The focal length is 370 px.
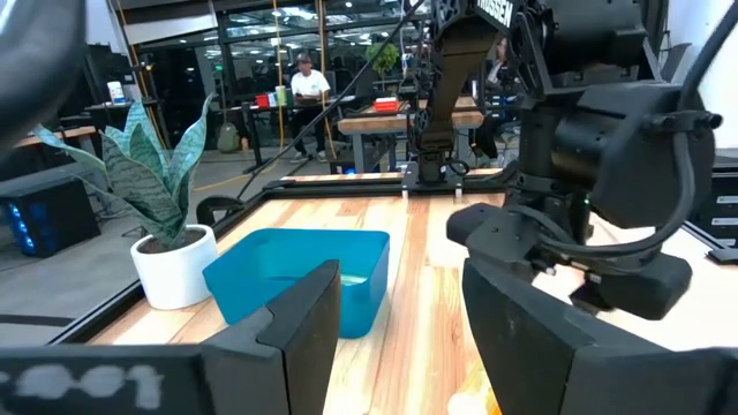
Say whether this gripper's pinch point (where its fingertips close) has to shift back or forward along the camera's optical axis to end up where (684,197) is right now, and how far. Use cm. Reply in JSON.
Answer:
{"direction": "forward", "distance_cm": 7.3}

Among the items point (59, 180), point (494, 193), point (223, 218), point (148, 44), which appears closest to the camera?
point (223, 218)

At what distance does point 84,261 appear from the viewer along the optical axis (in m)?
2.799

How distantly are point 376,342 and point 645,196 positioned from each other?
0.851ft

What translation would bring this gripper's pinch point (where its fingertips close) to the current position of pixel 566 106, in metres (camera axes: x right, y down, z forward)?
(0.118, -0.088, 0.133)

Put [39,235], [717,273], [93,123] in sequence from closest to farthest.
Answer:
[717,273]
[39,235]
[93,123]

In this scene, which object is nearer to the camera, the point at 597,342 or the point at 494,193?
the point at 597,342

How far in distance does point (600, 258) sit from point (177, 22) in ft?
16.970

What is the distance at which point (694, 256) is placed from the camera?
1.532 feet

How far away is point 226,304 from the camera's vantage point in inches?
15.53

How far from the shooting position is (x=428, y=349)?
13.79 inches

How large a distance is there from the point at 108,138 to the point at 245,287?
0.189m

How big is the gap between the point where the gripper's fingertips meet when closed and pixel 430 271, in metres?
0.388

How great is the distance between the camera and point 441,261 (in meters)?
0.508

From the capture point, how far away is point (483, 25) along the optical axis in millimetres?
447

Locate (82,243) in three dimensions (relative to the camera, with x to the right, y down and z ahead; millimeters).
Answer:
(-2463, 277, 3143)

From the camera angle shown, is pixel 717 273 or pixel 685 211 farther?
pixel 717 273

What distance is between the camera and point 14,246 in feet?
10.358

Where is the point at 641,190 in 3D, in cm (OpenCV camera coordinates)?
(14.1, -1.1, 19.2)

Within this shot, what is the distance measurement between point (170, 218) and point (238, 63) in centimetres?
444.0

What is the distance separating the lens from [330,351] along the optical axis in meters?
0.091

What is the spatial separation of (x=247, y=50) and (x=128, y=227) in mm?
2332

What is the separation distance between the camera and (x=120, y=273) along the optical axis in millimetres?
2528

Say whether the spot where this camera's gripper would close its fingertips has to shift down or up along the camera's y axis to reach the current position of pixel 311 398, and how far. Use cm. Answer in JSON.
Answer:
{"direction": "down", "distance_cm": 1.9}

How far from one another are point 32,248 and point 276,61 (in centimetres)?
290.7

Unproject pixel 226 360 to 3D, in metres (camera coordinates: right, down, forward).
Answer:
(-0.016, 0.017, 0.042)

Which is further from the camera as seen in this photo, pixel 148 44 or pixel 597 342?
pixel 148 44
